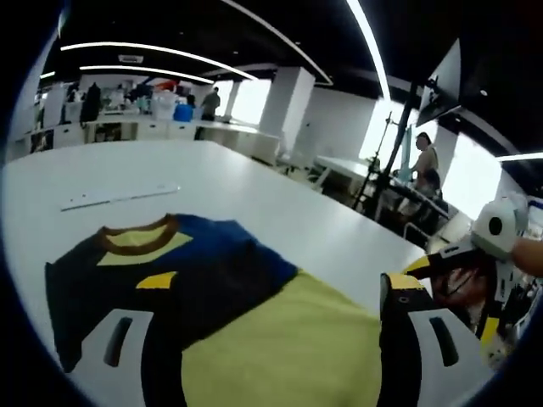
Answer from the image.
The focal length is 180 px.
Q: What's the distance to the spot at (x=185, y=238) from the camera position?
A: Its depth is about 22.5 cm.
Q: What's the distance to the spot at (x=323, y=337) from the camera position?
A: Its depth is about 15.3 cm.
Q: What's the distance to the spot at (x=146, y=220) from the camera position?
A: Its depth is about 23.3 cm.
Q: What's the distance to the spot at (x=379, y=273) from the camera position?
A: Its depth is about 28.2 cm.
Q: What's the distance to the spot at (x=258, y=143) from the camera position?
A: Its depth is about 310.4 cm.
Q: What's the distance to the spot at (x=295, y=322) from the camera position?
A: Its depth is about 16.6 cm.
